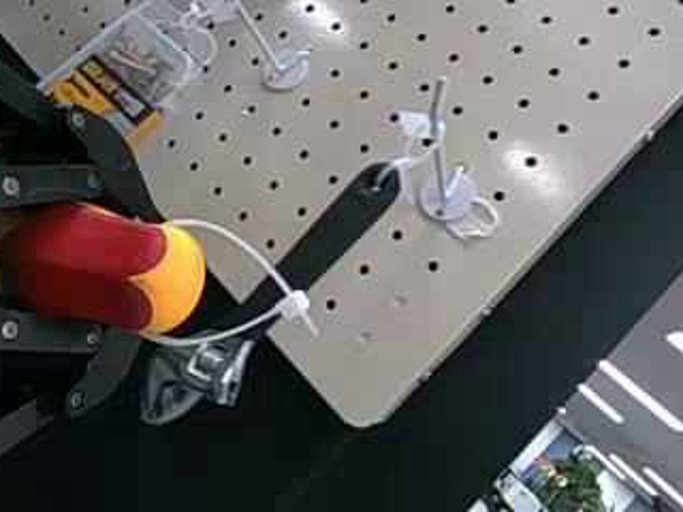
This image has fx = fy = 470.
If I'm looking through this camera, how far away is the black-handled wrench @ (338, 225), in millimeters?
198 mm
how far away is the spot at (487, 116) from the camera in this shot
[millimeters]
289 mm
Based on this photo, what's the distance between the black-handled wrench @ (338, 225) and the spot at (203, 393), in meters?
0.088 m
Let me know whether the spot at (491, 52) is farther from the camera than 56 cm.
no
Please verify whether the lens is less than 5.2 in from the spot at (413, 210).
no
